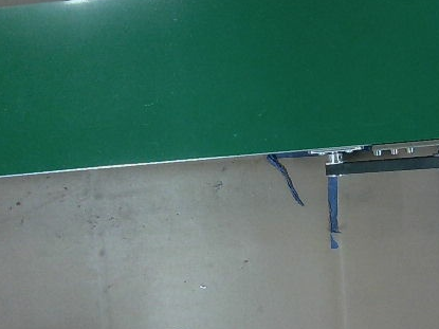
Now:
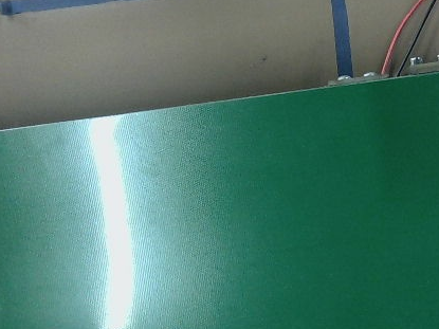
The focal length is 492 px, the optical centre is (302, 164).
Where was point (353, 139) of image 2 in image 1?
[320, 11]
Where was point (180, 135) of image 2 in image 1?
[209, 5]
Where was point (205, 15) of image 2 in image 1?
out of view
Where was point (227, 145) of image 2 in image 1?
[239, 12]
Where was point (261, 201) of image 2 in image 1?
[260, 50]
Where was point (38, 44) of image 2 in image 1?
out of view
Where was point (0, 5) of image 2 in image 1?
out of view
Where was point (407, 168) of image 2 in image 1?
[354, 31]
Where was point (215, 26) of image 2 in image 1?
out of view
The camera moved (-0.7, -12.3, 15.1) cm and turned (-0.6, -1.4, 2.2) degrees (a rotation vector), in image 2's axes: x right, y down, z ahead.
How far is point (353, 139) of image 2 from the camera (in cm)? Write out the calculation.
Same point in image 1: (320, 11)
Lens distortion: small
Without the rotation = (320, 11) rotated by (0.6, 1.4, -2.2) degrees = (326, 4)
Disparity in y = 4 - 139 = -135 px
Pixels from centre = 4 - 164 = -160 px
Depth = (focal length * move down - pixels from centre * move ahead) / disparity = (492 * (-12.3) - (-160) * 15.1) / (-135) = (-6051.6 - (-2416)) / (-135) = -3635.6 / (-135) = 26.9 cm
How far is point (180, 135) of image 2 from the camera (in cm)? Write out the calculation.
Same point in image 1: (209, 5)
Lens distortion: small
Without the rotation = (209, 5) rotated by (0.6, 1.4, -2.2) degrees = (215, 3)
Disparity in y = 3 - 135 = -132 px
Pixels from centre = 3 - 164 = -161 px
Depth = (focal length * move down - pixels from centre * move ahead) / disparity = (492 * (-12.3) - (-161) * 15.1) / (-132) = (-6051.6 - (-2431.1)) / (-132) = -3620.5 / (-132) = 27.4 cm
